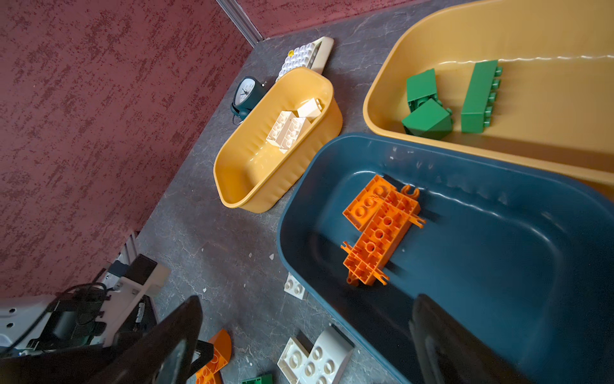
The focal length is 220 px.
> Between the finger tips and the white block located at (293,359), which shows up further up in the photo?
The finger tips.
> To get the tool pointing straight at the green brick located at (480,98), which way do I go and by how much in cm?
right by 17.8, up by 6.7
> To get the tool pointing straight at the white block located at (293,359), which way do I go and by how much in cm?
left by 1.3, down by 18.7
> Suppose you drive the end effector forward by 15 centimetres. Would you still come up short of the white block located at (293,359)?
Nope.
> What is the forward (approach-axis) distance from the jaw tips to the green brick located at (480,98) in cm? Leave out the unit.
17.1
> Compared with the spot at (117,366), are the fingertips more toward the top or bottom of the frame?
Top.
